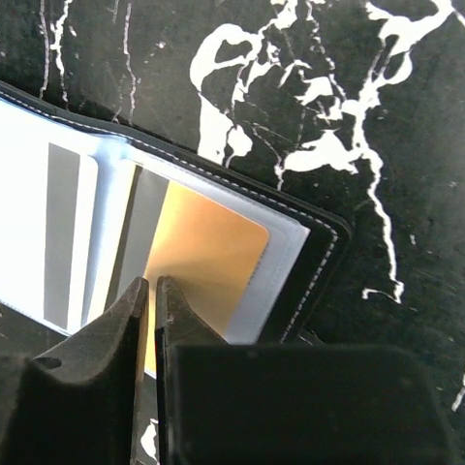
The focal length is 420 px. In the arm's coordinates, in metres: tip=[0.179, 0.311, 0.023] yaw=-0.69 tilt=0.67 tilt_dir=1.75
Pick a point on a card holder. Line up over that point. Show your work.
Card holder: pixel (162, 199)
Going straight down, the gripper lands at: (167, 272)
Error right in the image ~ 0.003 m
Error up in the image ~ 0.032 m
Image right, in the arm's axes = (cos(yaw), sin(yaw)) = (cos(-0.69), sin(-0.69)) = (0.771, -0.637)
Image up, in the arm's axes = (-sin(yaw), cos(yaw)) = (0.637, 0.771)
Move = error right * image right + error up * image up = 0.003 * (0.771, -0.637) + 0.032 * (0.637, 0.771) = (0.023, 0.023) m
New position = tip + move = (0.179, 0.311) + (0.023, 0.023) = (0.202, 0.334) m
Distance to move = sqrt(0.023**2 + 0.023**2) = 0.033 m
Lined up before the move (within 0.02 m)? 0.033 >= 0.02, so no
